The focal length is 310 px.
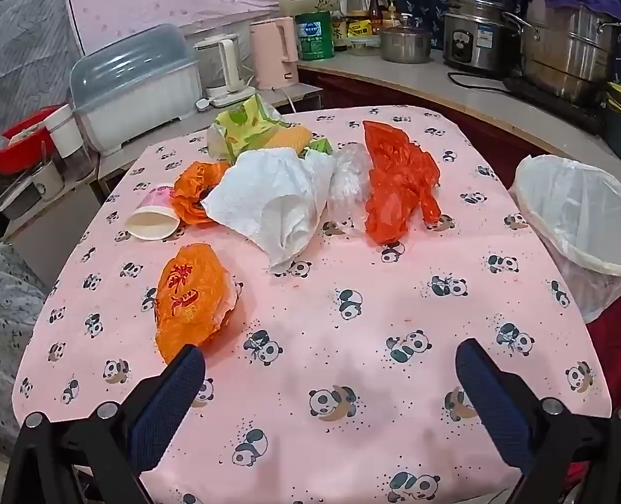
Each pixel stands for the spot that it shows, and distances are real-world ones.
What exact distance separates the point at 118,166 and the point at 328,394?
74.6cm

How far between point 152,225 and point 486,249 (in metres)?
0.41

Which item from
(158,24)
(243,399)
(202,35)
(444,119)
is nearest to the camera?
(243,399)

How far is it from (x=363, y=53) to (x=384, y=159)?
860mm

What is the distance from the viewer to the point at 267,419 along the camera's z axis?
20.8cm

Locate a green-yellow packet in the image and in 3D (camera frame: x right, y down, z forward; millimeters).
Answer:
(247, 124), at (-109, -216, 485)

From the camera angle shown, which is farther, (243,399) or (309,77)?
(309,77)

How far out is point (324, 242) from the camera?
33.3 cm

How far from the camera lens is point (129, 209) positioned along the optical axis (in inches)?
18.06

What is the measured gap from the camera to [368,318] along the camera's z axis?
25.8 cm

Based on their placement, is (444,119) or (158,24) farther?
(158,24)

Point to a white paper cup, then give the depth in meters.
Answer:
(153, 224), 0.378 meters

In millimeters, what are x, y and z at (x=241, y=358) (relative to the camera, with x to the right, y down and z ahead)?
(-60, 91, 250)

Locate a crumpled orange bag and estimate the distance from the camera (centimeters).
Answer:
[194, 302], 26.6 centimeters

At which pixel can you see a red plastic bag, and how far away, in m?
[397, 184], 0.309 m

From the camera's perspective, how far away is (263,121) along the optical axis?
0.51 meters

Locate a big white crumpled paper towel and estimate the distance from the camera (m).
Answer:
(277, 199), 0.254 m

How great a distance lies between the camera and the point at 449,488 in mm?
149

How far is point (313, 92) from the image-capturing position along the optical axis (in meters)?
0.85

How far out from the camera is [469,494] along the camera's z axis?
14.2 cm

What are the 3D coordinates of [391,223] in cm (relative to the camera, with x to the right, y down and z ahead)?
(7.9, -2.8, 29.4)

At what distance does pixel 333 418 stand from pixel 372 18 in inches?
54.55

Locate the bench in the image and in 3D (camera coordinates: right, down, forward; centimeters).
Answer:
(377, 454), at (4.5, 14.2, 17.8)
